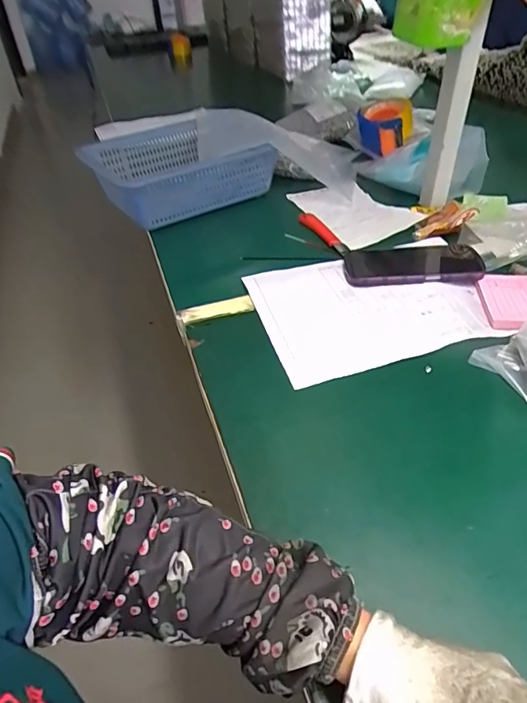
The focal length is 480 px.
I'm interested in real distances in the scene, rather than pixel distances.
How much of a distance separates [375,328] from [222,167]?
383 mm

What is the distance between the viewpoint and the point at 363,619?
270mm

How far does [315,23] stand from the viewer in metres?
1.649

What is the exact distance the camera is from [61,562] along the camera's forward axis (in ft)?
0.823

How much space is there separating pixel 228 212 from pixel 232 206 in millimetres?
13

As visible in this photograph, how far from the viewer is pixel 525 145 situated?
103.8 centimetres

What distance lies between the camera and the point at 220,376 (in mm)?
514

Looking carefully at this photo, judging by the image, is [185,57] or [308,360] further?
[185,57]

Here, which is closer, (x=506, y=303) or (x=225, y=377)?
(x=225, y=377)

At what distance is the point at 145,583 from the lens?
0.279 metres

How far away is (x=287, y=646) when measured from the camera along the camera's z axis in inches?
10.39

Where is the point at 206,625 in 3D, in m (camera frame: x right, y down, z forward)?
(-0.033, 0.159, 0.276)

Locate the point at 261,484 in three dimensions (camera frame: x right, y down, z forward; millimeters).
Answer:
(-2, 131, 469)

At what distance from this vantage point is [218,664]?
50.1cm

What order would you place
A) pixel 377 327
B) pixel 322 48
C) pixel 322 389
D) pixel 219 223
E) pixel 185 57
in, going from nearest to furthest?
1. pixel 322 389
2. pixel 377 327
3. pixel 219 223
4. pixel 322 48
5. pixel 185 57

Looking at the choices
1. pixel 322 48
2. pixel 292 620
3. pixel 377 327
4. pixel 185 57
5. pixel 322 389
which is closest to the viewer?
pixel 292 620

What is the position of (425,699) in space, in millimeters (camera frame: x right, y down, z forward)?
(80, 173, 237)

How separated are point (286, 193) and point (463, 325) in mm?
453

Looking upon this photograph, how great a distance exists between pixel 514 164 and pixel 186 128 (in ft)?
2.203

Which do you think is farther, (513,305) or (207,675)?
(513,305)

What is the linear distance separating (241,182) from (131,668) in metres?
0.698

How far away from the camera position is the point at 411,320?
0.543 meters

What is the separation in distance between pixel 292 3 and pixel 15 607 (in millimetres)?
1843
